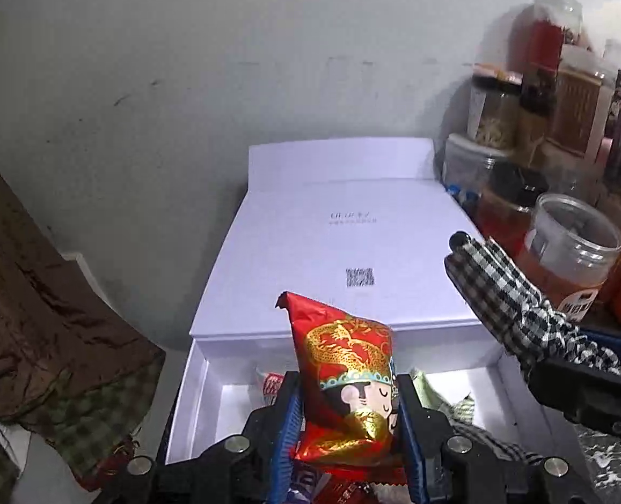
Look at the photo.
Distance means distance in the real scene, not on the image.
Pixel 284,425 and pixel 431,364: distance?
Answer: 16.0cm
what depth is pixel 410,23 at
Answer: 29.6cm
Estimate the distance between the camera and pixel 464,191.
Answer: 32.7cm
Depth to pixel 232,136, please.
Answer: 41.3cm
